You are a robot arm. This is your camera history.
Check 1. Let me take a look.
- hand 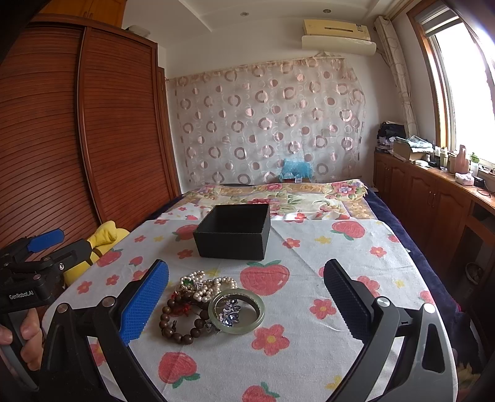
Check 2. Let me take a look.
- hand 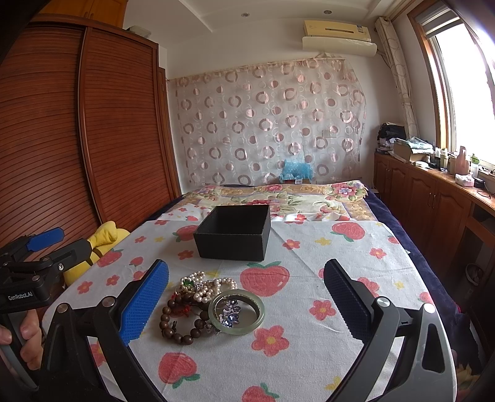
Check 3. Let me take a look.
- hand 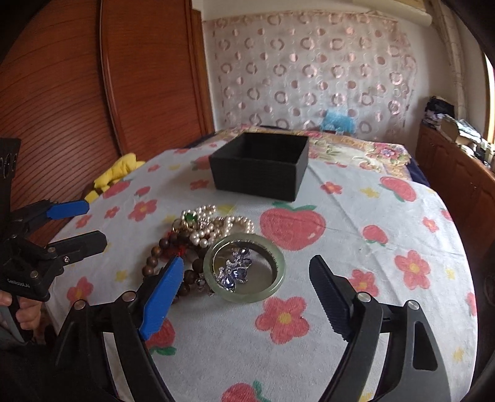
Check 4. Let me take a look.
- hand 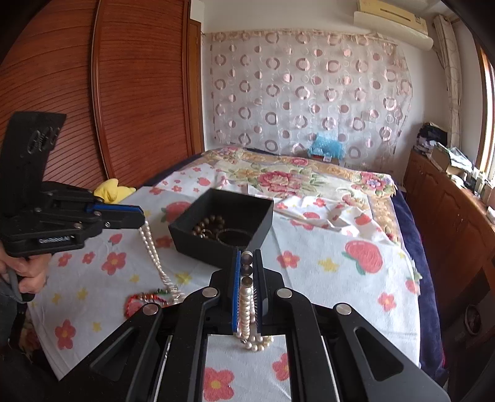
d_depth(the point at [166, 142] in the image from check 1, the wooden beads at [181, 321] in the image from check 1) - 113.8 centimetres
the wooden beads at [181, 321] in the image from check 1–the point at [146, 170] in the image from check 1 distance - 119.1 centimetres
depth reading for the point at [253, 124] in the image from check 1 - 200.0 centimetres
